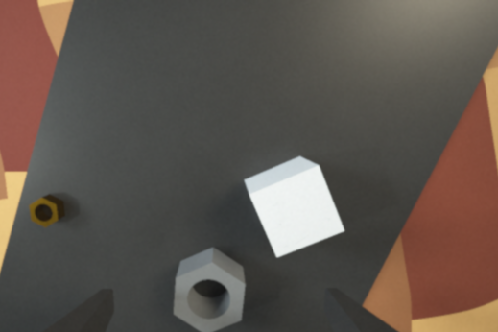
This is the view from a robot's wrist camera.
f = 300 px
<question>Left or right: which way must the jaws travel to line up with the nut at (39, 211)?
A: right
B: left</question>
<answer>B</answer>
<question>How would the gripper need to translate, in its own coordinates, for its tips to touch the nut at (209, 307)?
A: left 0.5 cm / down 2.0 cm / forward 2.2 cm
B: left 0.5 cm / up 2.0 cm / forward 2.2 cm</question>
<answer>A</answer>
<question>Whether the cube at (294, 205) is to the gripper's right.
A: Yes
B: No</question>
<answer>A</answer>
<question>What lateral and vertical jog brings the TCP onto the line toward the spot at pixel (251, 239)?
A: right 2.0 cm / up 1.9 cm
B: left 2.0 cm / up 1.9 cm</question>
<answer>A</answer>
<question>left/right distance from the fingertips to the spot at pixel (181, 71)
A: right 2.1 cm
B: left 2.1 cm</question>
<answer>B</answer>
<question>What tool-frame translation puts the tip on the spot at pixel (417, 164)?
A: right 11.4 cm / up 6.6 cm / forward 3.0 cm
B: left 11.4 cm / up 6.6 cm / forward 3.0 cm
C: left 11.4 cm / down 6.6 cm / forward 3.0 cm
D: right 11.4 cm / down 6.6 cm / forward 3.0 cm</question>
<answer>A</answer>
<question>remaining fingertip advance to the nut at (39, 211)?
A: 3.1 cm
B: 1.7 cm</question>
<answer>A</answer>
<question>you need to point at the nut at (39, 211) - up or down in your camera picture?
A: down
B: up</question>
<answer>B</answer>
